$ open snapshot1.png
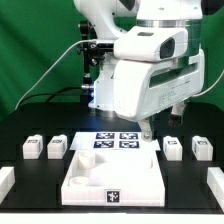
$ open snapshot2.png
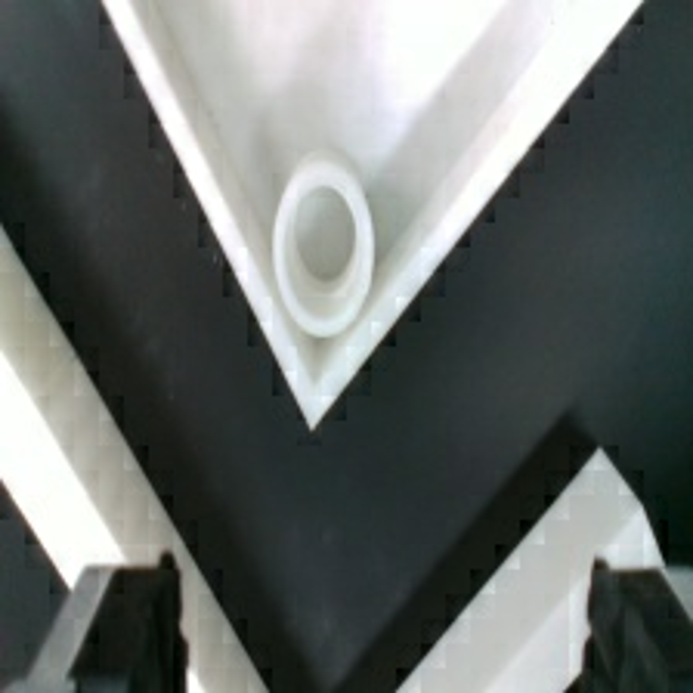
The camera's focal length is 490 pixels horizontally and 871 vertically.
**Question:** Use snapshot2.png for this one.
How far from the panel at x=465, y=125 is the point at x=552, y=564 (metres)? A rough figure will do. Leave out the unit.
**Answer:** 0.10

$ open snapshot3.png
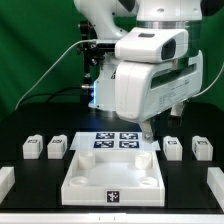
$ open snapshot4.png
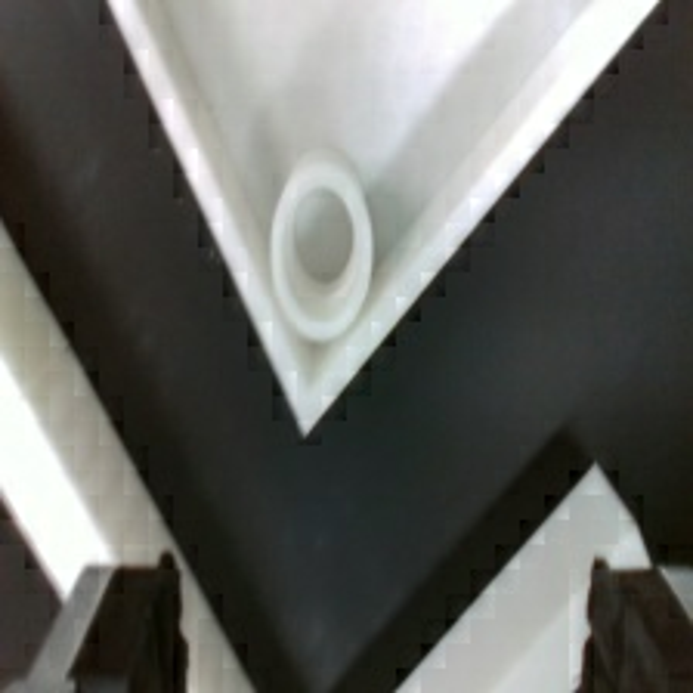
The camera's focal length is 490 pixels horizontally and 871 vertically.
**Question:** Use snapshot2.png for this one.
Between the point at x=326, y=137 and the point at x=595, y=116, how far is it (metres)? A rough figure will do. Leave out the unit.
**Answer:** 0.10

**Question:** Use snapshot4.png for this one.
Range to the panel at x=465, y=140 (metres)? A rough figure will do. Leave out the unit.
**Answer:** 0.18

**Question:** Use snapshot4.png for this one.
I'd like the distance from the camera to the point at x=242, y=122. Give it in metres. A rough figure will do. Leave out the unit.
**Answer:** 0.17

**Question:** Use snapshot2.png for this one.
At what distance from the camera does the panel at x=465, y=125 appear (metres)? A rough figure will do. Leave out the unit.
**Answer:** 0.18

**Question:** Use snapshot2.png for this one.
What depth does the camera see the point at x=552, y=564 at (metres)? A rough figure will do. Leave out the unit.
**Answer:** 0.19

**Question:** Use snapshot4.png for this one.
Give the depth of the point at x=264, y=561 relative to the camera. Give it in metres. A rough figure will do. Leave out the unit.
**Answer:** 0.20

